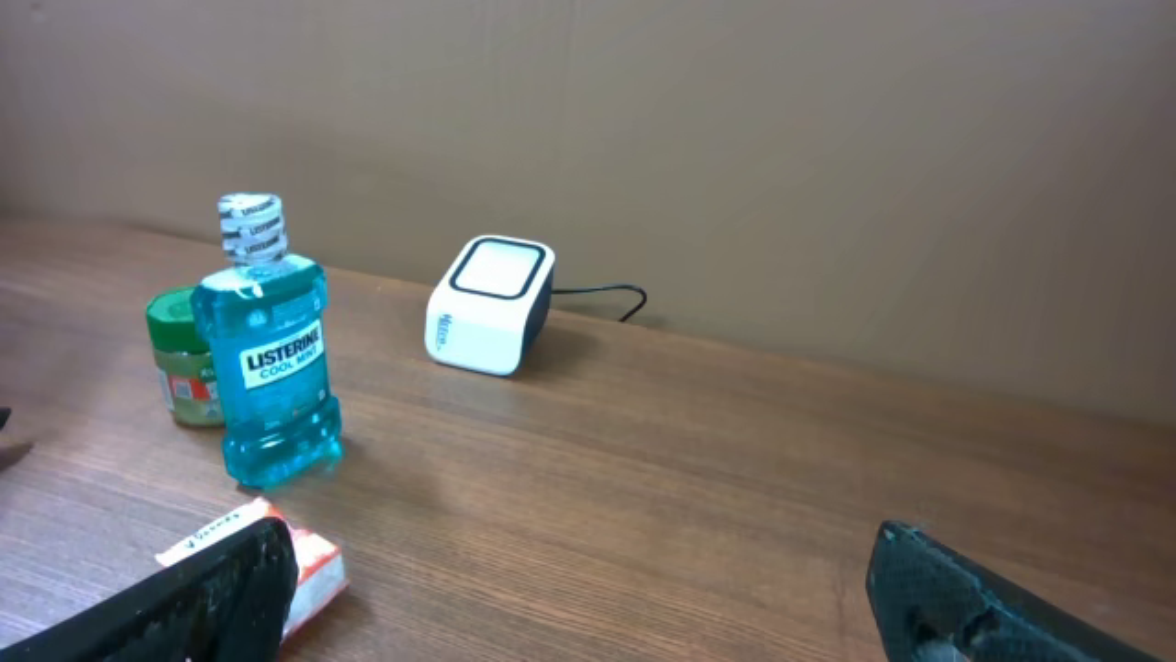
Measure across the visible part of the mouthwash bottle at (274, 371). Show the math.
True size ≈ 17.2 cm
Edges: (239, 194), (295, 474)
Apparent size = √((295 − 239)² + (474 − 194)²) = 286 px
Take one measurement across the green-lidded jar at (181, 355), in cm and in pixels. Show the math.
True size ≈ 9.5 cm
Edges: (167, 291), (198, 425)
Apparent size = √((198 − 167)² + (425 − 291)²) = 138 px
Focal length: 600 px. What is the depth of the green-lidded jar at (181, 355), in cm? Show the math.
Distance from the camera = focal length × true size / apparent size = 600 × 9.5 / 138 = 41.3 cm
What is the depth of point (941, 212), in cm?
55.0
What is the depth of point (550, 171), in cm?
63.0
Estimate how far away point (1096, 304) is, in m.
0.546
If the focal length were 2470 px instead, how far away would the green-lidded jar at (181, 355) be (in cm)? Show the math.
Distance from the camera = focal length × true size / apparent size = 2470 × 9.5 / 138 = 170.0 cm
